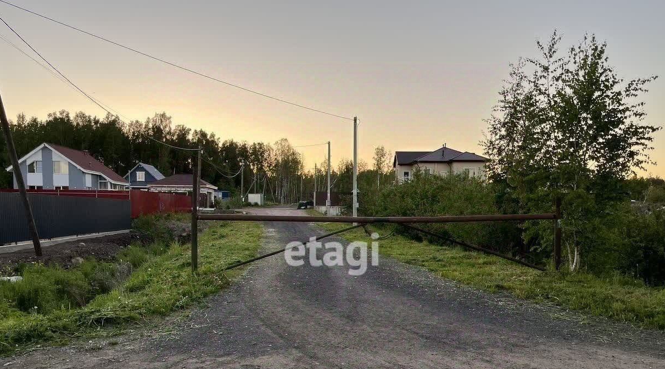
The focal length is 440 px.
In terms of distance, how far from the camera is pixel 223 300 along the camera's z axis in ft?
20.4

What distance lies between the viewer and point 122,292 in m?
7.44

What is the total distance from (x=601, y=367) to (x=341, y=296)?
11.3ft

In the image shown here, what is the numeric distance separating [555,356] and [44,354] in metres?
4.80

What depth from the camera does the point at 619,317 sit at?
17.4 feet

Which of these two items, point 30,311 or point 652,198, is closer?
point 30,311

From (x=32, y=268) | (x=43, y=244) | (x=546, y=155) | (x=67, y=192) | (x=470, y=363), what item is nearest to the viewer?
(x=470, y=363)

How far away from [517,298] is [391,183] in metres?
19.9

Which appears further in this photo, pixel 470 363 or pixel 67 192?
pixel 67 192

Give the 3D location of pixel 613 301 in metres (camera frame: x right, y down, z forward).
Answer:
(3.72, 1.55, 5.80)

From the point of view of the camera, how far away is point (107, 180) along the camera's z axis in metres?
49.6

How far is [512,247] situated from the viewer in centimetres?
1398

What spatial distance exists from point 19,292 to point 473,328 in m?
8.62

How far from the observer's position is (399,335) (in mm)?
4641

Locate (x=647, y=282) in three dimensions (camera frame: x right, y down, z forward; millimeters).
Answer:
(7767, 2416, 10810)

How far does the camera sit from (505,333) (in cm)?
475

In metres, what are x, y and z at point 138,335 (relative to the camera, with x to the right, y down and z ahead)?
(-2.11, 1.63, 4.75)

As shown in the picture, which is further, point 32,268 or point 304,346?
point 32,268

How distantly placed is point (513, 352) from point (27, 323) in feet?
16.9

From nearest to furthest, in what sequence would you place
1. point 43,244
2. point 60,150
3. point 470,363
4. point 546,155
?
point 470,363 → point 546,155 → point 43,244 → point 60,150

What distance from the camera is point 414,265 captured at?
387 inches

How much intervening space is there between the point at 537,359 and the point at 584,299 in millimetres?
2570

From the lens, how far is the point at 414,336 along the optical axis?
4621 millimetres
